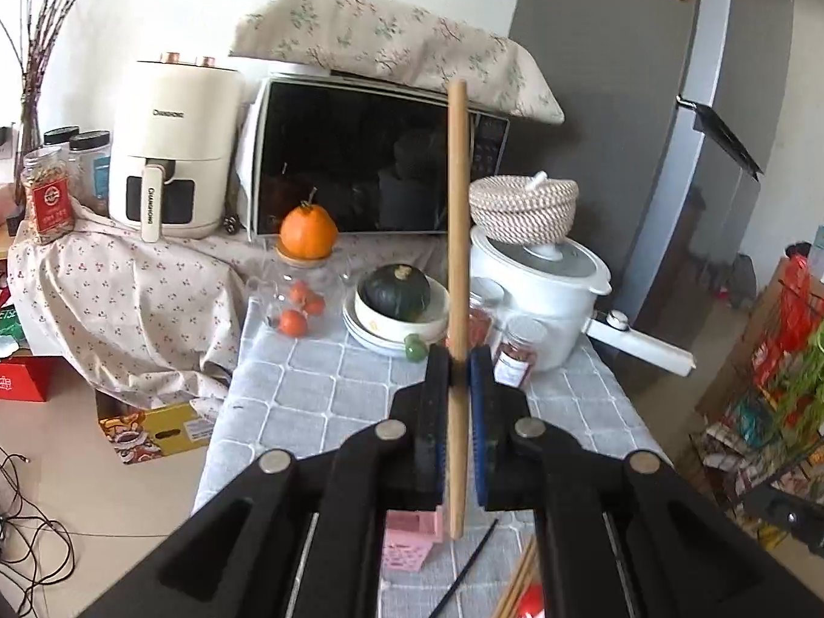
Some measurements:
Input: I need the squash at (395, 289) at the white pot at (553, 284). Do I move it left or right in the picture?
Options: right | left
Output: right
Input: The white pot at (553, 284) stays put; if you carried the microwave at (358, 144) there, would you move it right or left across the image?
Options: left | right
Output: right
Input: is the squash at (395, 289) more than 0.05 meters across
Options: No | Yes
Output: Yes
Input: To reach the microwave at (358, 144) in this image, which way should the squash at (395, 289) go vertically?
Options: up | down
Output: up
Input: Down or up in the picture: which way must the white pot at (553, 284) go to end up at the microwave at (358, 144)?
Options: up | down
Output: up
